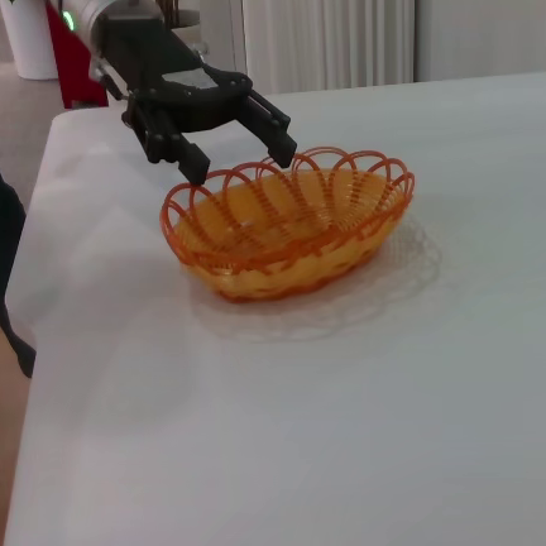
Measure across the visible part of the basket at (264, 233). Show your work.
Actual size: about 15.4 cm
Opposite edges: (173, 251), (411, 196)
Size in pixels = sqrt((411 - 173)^2 + (251 - 196)^2) = 244 px
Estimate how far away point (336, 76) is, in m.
2.05
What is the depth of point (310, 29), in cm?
196.5
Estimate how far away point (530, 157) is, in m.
0.67
